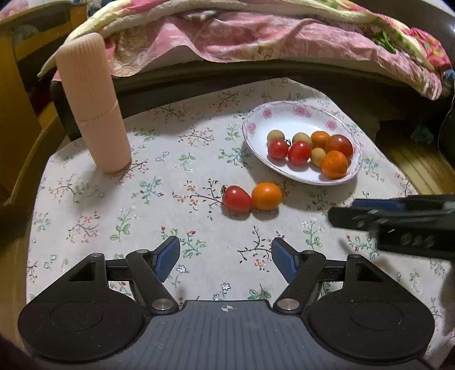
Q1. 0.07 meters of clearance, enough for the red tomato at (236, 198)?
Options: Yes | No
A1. Yes

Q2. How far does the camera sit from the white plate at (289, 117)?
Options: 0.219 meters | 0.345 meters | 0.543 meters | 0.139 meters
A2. 0.345 meters

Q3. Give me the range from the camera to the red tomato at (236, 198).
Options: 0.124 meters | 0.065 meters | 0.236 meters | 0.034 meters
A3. 0.236 meters

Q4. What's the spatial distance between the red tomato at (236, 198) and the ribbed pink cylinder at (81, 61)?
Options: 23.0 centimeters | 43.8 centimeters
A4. 23.0 centimeters

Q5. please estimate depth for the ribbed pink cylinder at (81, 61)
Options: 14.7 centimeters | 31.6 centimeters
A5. 14.7 centimeters

